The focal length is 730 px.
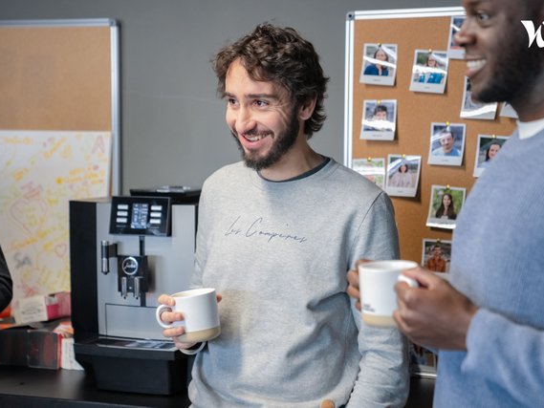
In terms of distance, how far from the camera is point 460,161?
234 cm

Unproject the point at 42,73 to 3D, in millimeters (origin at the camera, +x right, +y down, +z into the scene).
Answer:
(-878, -501, 2796)

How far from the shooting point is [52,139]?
2.78m

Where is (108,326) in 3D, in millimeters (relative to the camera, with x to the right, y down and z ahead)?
(-473, 354, 2114)

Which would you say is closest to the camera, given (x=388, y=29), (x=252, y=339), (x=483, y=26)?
(x=483, y=26)

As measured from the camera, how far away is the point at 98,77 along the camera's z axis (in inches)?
108

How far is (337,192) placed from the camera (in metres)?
1.64

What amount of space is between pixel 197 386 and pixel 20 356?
85 cm

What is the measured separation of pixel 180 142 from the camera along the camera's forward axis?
271 centimetres

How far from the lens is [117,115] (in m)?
2.74

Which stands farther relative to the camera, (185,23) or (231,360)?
(185,23)

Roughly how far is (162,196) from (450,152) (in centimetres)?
94

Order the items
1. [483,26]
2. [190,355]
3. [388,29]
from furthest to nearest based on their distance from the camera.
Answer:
[388,29] → [190,355] → [483,26]

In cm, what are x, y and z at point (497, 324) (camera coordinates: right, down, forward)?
(28, 15, 90)

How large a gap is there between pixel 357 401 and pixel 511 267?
26.8 inches

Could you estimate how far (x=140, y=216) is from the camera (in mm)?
2023

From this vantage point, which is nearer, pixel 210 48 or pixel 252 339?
pixel 252 339

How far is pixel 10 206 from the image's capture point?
9.21 feet

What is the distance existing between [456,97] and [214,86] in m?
0.86

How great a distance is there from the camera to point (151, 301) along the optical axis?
2.06m

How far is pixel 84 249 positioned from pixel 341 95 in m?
1.01

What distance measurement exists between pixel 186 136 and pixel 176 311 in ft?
4.14

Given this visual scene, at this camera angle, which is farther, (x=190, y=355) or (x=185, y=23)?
(x=185, y=23)
